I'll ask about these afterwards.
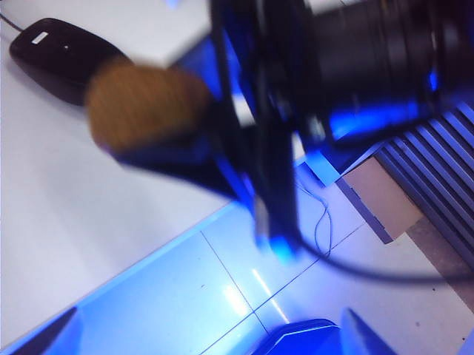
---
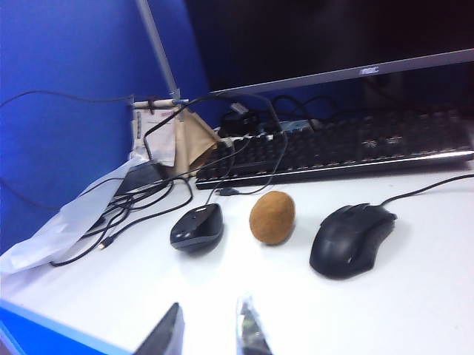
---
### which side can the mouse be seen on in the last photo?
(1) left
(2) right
(2) right

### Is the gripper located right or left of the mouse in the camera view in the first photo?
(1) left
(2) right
(2) right

